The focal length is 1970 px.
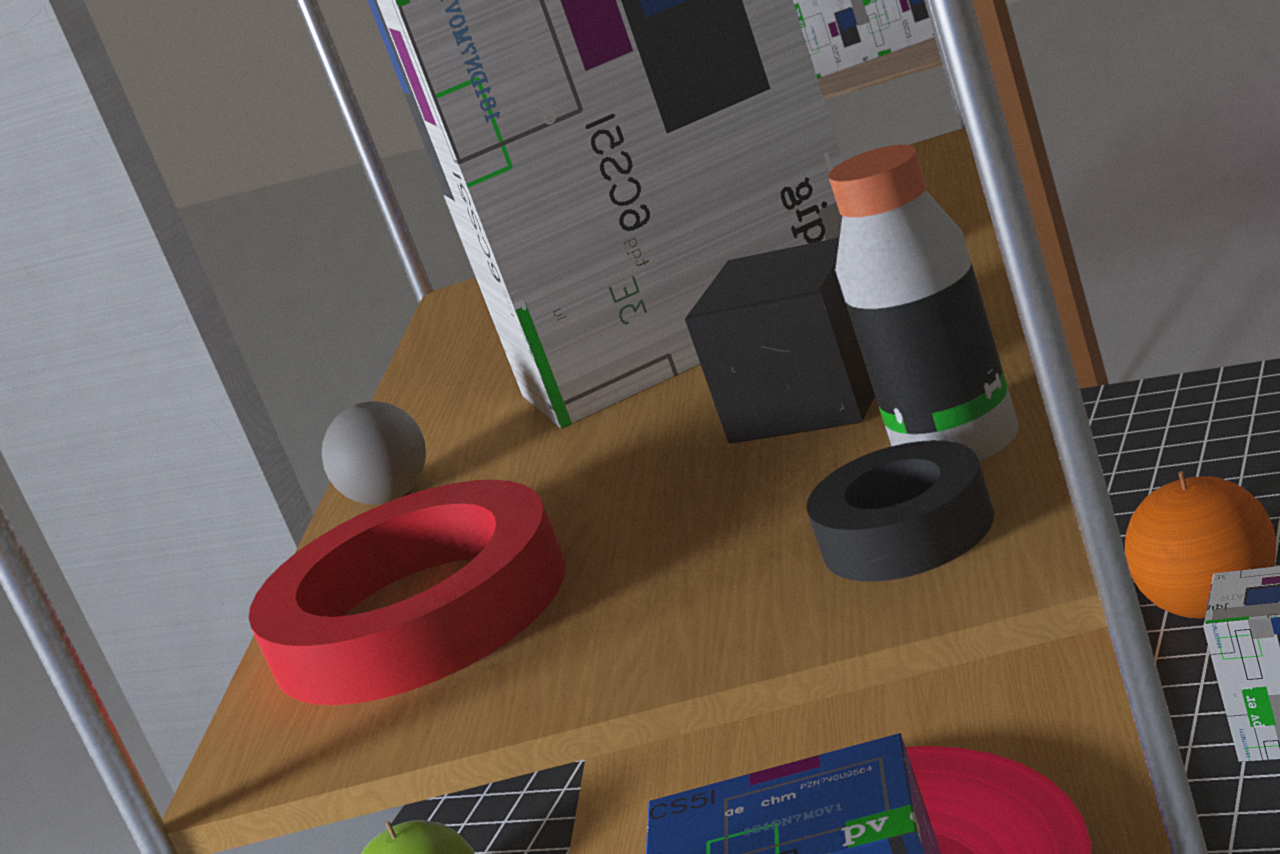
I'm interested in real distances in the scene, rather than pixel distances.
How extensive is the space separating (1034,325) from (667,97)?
0.312 meters

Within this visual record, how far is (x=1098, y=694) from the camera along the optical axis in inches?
40.54

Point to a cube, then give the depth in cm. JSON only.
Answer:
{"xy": [780, 345], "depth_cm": 72.9}

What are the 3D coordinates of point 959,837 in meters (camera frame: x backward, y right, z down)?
(-0.952, 0.154, 0.198)

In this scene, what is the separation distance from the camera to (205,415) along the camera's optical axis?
2275mm

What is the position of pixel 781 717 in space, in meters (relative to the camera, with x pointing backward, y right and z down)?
(-1.114, 0.080, 0.164)

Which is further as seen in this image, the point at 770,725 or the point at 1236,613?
the point at 770,725

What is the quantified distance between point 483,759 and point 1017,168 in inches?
9.51

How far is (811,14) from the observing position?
2.465 metres

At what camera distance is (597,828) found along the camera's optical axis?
42.28 inches

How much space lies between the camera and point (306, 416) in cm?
401.7

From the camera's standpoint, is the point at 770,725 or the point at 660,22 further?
the point at 770,725

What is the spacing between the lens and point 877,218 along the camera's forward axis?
0.647m

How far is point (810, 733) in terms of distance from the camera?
1.089 m

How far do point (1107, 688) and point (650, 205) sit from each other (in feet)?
1.294

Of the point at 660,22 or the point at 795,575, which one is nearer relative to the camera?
the point at 795,575

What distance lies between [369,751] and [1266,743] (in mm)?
503

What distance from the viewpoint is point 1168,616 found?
1.095m
